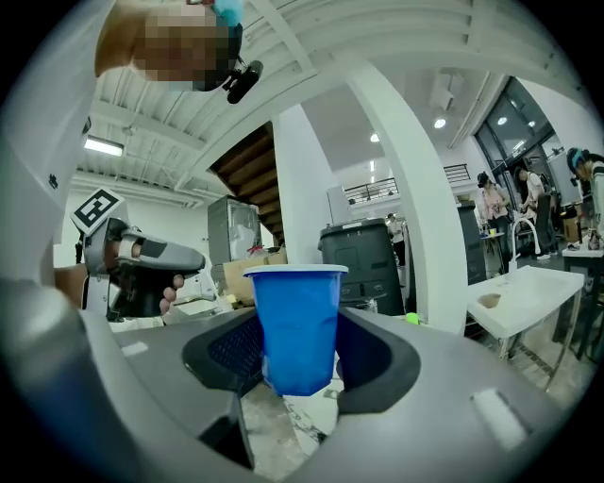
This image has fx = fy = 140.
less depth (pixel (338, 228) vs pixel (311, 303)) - pixel (311, 303)
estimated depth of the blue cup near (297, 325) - 7.2 cm
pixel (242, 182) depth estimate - 232.5 cm
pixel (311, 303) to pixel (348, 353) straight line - 4.0 cm
